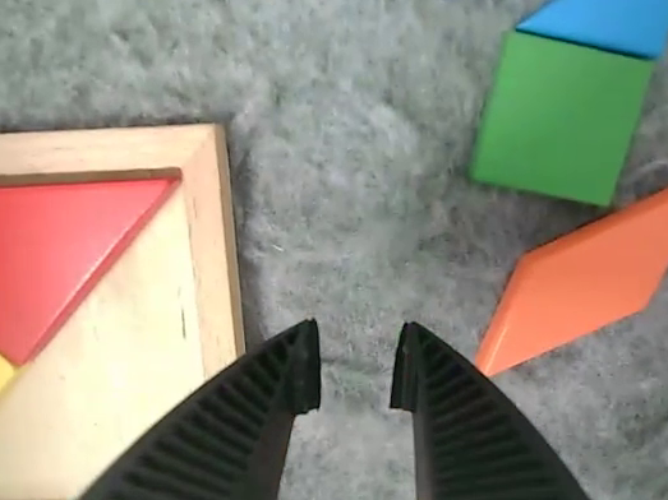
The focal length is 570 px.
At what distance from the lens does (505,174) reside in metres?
0.141

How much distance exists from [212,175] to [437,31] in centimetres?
6.7

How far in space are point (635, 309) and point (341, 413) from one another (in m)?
0.085

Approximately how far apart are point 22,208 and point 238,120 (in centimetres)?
6.0

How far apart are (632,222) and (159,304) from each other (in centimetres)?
12.7

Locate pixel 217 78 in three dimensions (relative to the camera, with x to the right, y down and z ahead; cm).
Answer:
(-3.0, -4.4, 15.1)

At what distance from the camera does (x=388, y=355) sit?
163mm

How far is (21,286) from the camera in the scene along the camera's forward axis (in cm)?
15.7

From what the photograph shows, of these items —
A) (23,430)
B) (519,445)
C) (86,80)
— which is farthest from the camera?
(23,430)

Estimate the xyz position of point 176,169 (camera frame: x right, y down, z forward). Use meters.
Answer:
(-0.040, -0.021, 0.149)

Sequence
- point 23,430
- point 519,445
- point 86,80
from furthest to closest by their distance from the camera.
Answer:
point 23,430, point 86,80, point 519,445

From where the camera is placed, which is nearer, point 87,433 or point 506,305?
point 506,305

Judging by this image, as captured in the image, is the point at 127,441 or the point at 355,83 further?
the point at 127,441

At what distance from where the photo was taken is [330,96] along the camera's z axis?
15.0 cm

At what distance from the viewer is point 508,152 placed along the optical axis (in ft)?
0.457

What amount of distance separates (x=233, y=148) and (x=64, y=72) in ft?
0.155

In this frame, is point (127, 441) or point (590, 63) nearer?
point (590, 63)

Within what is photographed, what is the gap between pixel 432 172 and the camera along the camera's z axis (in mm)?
150

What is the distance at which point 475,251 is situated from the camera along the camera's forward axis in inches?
6.06

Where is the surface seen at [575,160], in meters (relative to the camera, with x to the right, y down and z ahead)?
(0.059, -0.022, 0.139)

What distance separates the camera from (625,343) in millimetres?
157

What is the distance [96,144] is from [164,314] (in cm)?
4.9

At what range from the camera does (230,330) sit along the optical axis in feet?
0.512
